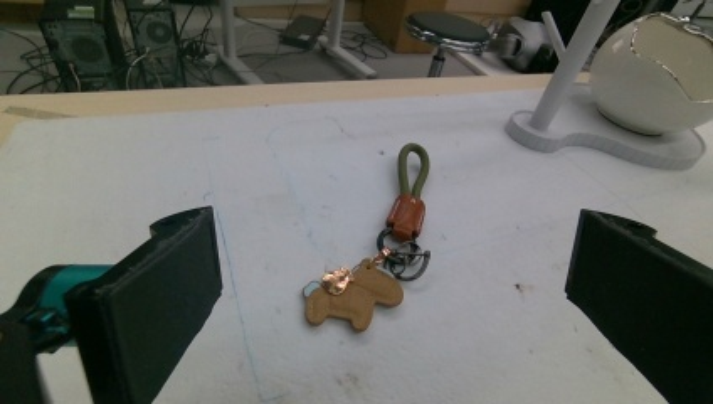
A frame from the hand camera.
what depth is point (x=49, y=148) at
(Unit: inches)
10.3
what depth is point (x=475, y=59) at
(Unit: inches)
85.7
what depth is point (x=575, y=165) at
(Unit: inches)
14.1
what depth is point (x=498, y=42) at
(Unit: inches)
83.9
